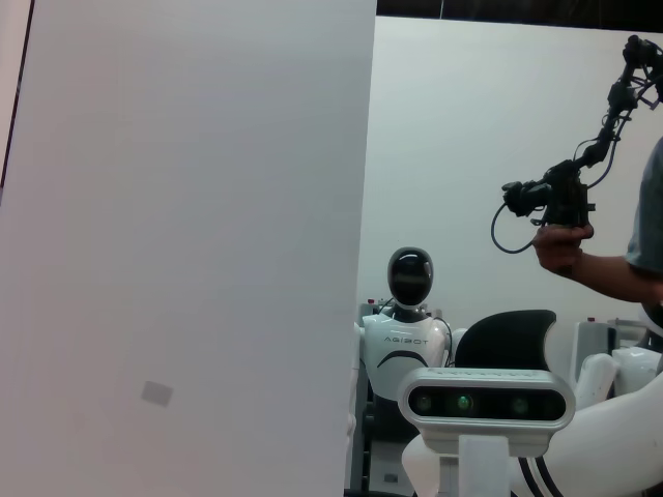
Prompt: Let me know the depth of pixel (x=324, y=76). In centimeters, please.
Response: 71.9 cm

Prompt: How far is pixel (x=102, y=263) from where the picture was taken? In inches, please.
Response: 26.6 in

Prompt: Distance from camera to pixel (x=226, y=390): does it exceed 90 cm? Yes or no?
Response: No

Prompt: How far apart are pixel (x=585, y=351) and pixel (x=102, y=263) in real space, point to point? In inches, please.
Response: 94.7 in

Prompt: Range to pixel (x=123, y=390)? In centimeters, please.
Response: 65.5 cm

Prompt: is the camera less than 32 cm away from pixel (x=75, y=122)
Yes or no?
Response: No

